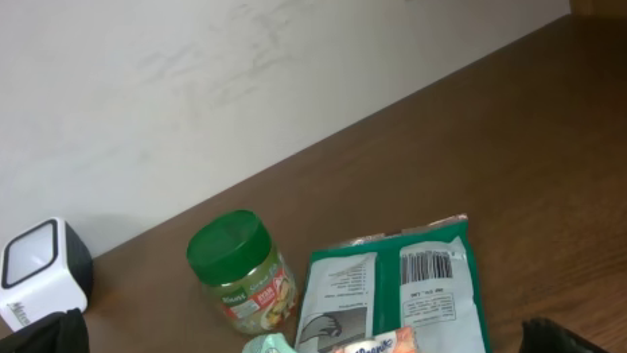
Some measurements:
> Which one is closer to the lens, the scanner located at <42, 275> or pixel <384, 19>, in this image? Answer in a sentence.
Of the scanner located at <42, 275> and pixel <384, 19>, nearest the camera position is the scanner located at <42, 275>.
> How far from pixel <404, 142> is the scanner located at <42, 275>? Answer in a sentence.
The actual distance between the scanner located at <42, 275> and pixel <404, 142> is close to 45.5cm.
> Answer this for the image: pixel <421, 187> closer to the camera than pixel <552, 333>? Yes or no?
no
> Pixel <427, 202> or pixel <404, 142>, which one's closer? Answer in a sentence.
Of the two, pixel <404, 142> and pixel <427, 202>, the one nearest the camera is pixel <427, 202>.
> In the actual world, pixel <421, 187> is how far from pixel <552, 333>? Answer in a sentence.
The real-world distance between pixel <421, 187> and pixel <552, 333> is approximately 36.9cm.
